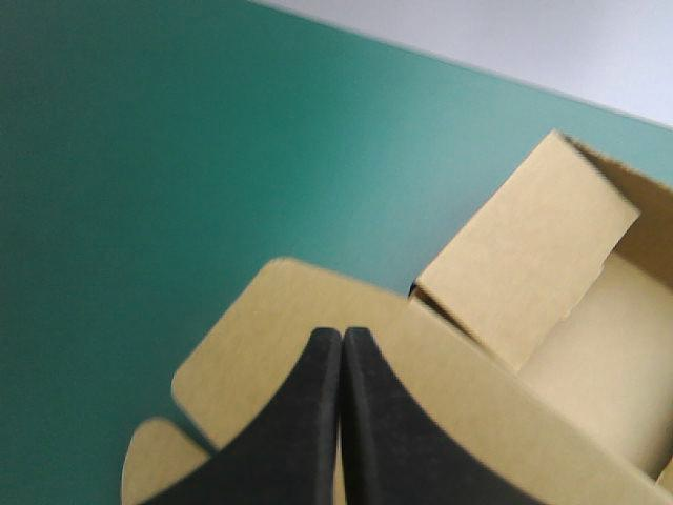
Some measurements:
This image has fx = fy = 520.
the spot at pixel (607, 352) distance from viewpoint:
44cm.
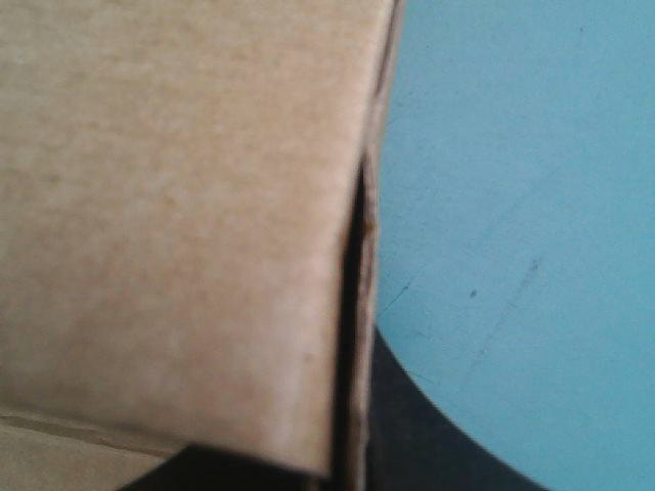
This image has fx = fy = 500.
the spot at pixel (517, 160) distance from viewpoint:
28cm.
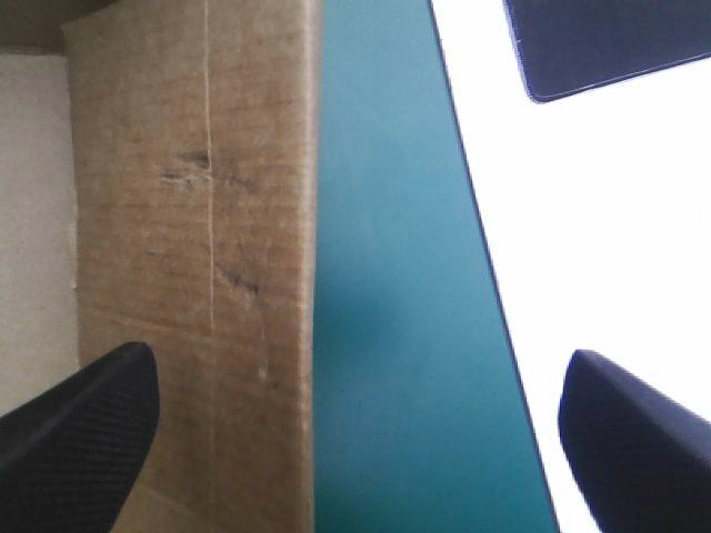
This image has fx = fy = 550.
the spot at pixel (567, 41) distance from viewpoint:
23cm.
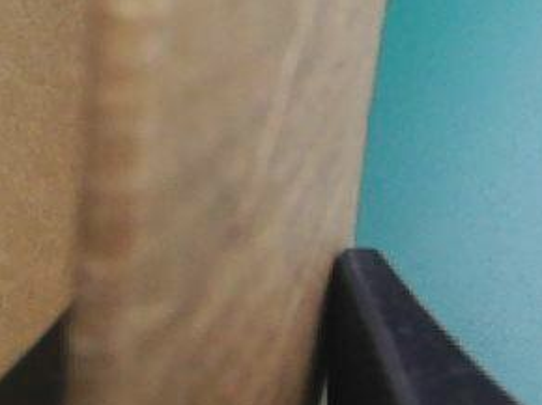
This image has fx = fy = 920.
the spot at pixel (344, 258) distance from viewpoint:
12cm.
